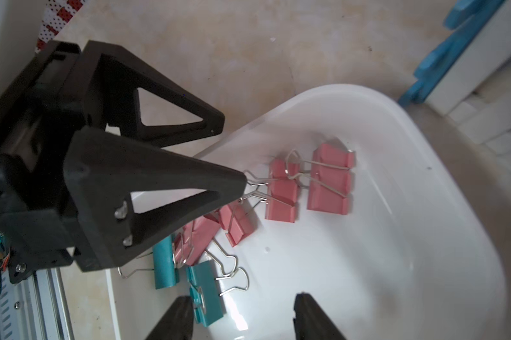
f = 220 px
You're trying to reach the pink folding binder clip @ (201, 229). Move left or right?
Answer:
Hmm, left.
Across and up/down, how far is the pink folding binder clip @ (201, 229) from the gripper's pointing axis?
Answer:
The gripper should go 1.5 in to the left and 1.4 in down.
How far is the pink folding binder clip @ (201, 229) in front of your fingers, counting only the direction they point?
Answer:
Something like 4.2 in.
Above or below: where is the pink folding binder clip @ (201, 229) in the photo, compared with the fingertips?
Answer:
In the photo, the pink folding binder clip @ (201, 229) is above the fingertips.
